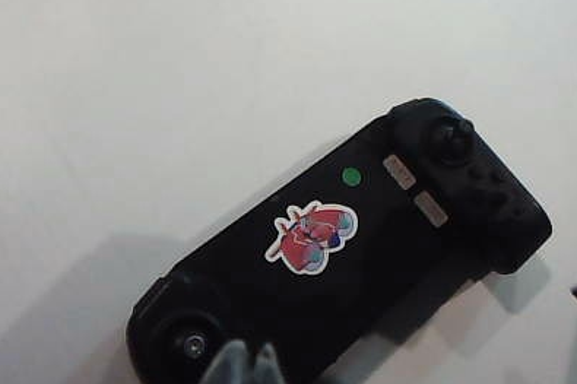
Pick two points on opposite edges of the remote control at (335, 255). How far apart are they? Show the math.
True span ~ 21.3 cm
Edges: (135, 368), (501, 162)
Apparent span = sqrt((501 - 135)**2 + (368 - 162)**2) = 420 px
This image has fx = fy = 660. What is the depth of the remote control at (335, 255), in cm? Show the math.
Distance = focal length * true span / apparent span = 660 * 21.3 / 420 = 33.5 cm
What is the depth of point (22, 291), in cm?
30.9
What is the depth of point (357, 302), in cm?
32.3
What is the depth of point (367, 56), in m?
0.422
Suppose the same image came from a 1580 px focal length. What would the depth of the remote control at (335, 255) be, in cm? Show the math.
Distance = focal length * true span / apparent span = 1580 * 21.3 / 420 = 80.1 cm
